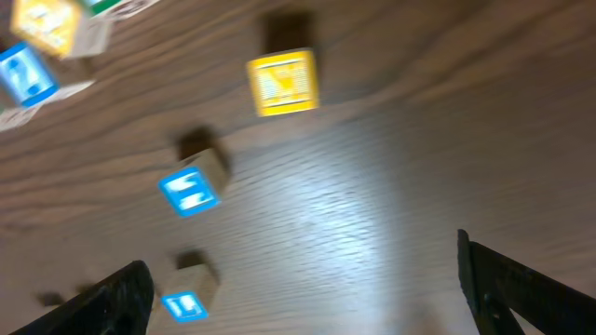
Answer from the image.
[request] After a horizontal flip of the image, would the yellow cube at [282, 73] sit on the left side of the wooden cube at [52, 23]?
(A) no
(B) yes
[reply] (B)
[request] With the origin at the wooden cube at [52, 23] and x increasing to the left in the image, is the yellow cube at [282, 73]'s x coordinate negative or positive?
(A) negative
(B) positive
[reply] (A)
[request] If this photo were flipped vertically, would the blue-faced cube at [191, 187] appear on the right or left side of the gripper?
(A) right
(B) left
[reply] (B)
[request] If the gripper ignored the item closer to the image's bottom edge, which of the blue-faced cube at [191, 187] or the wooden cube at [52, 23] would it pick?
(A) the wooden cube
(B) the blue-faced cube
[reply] (A)
